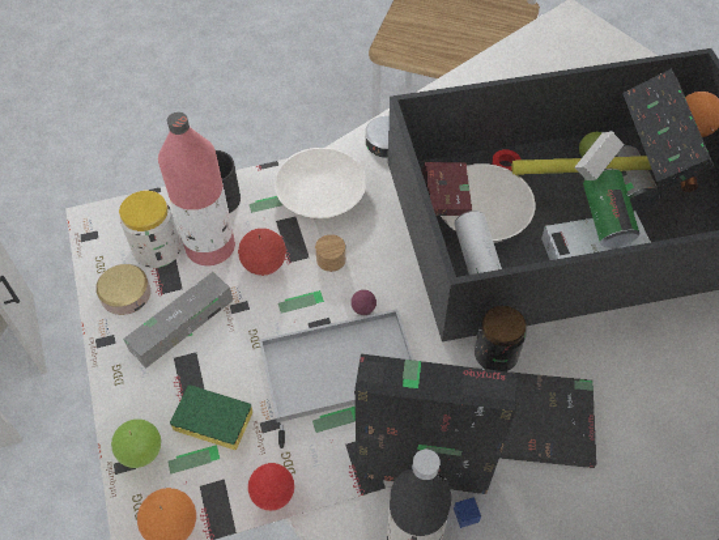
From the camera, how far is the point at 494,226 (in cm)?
149.0

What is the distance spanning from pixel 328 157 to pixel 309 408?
0.509m

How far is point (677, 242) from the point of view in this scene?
4.155 feet

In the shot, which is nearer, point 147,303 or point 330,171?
point 147,303

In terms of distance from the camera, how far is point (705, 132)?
1440mm

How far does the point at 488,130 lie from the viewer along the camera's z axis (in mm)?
1553

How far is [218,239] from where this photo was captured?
140.6 cm

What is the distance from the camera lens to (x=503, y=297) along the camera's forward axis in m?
1.288

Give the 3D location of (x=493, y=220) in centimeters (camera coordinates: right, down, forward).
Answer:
(24.1, -8.9, 149.8)

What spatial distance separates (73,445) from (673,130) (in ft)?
5.632

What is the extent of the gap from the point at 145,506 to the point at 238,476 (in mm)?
148

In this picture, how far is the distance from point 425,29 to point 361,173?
3.775 feet

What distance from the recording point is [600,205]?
139.0 centimetres

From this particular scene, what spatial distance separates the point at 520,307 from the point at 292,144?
1702 millimetres

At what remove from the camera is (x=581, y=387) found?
1.300 metres

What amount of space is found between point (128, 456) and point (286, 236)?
0.482 meters

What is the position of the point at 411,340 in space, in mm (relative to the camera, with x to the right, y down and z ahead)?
(85, 116, 1367)

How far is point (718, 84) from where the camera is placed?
58.70 inches

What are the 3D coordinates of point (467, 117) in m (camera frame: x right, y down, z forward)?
(0.196, -0.277, 1.513)
